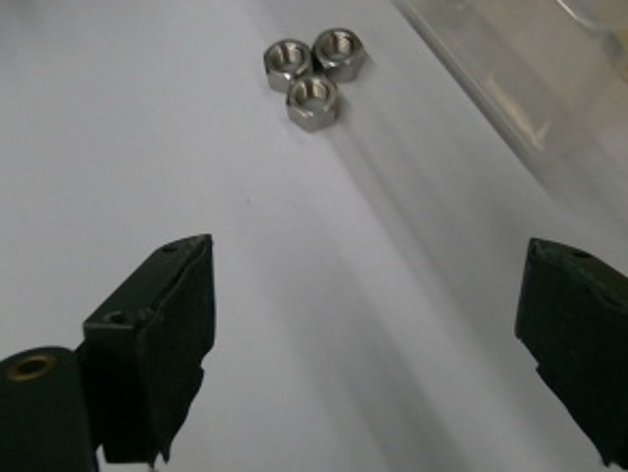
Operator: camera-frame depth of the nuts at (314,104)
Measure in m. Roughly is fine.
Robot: 0.21 metres
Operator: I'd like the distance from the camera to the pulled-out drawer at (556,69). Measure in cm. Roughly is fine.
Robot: 20 centimetres
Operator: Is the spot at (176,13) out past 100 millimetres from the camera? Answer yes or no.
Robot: yes
